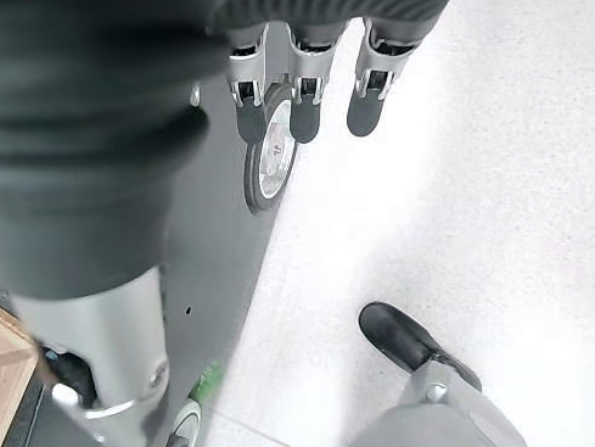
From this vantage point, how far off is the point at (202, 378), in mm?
570 millimeters from the camera.
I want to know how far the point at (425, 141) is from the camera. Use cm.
60.1 centimeters.
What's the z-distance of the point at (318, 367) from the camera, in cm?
Roughly 59.5 centimeters from the viewpoint.
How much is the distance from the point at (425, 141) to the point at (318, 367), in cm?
I get 37.6 centimeters.
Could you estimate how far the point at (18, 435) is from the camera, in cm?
The point at (18, 435) sits about 21.7 centimeters away.
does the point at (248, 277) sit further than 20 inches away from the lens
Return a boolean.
True
